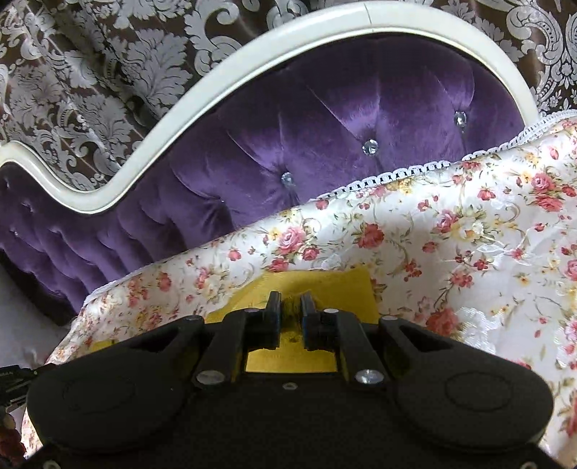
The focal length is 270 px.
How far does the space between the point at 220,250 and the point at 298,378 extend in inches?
8.88

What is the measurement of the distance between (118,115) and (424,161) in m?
0.41

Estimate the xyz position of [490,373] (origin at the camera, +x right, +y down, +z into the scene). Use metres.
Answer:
(0.050, 0.034, 0.047)

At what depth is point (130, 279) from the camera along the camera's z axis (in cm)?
33.8

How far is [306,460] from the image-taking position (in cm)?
3.4

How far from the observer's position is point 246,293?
202mm

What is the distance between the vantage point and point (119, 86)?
301mm

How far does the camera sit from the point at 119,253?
42.7 centimetres

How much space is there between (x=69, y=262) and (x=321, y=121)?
1.982ft

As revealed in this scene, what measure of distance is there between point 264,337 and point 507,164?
23.9 cm

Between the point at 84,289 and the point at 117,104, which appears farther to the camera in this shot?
the point at 84,289

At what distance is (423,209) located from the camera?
19.8 centimetres

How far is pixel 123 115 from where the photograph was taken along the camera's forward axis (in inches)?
12.20

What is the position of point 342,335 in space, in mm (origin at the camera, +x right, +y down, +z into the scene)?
(15, 30, 78)

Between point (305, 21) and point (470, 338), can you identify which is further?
point (305, 21)

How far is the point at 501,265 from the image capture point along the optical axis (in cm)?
13.3

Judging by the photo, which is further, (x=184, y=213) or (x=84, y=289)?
(x=84, y=289)
